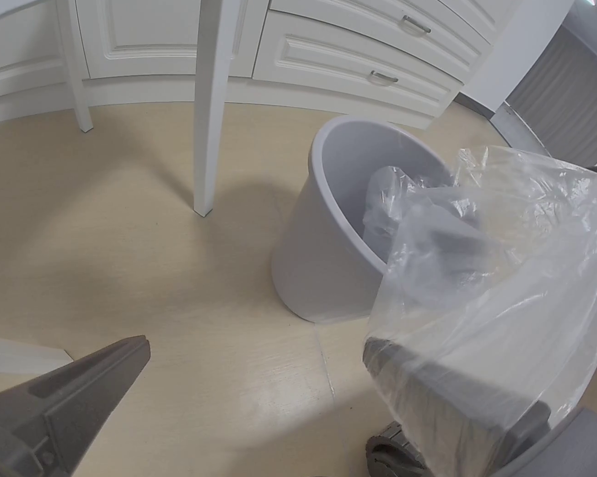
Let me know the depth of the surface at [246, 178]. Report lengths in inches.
18.3 inches.
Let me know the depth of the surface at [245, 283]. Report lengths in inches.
14.4 inches.
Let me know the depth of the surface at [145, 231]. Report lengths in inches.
13.3 inches.
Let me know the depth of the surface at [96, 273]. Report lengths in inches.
10.9 inches.
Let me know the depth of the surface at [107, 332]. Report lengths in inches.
10.0 inches.
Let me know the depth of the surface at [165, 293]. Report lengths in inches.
12.2 inches.
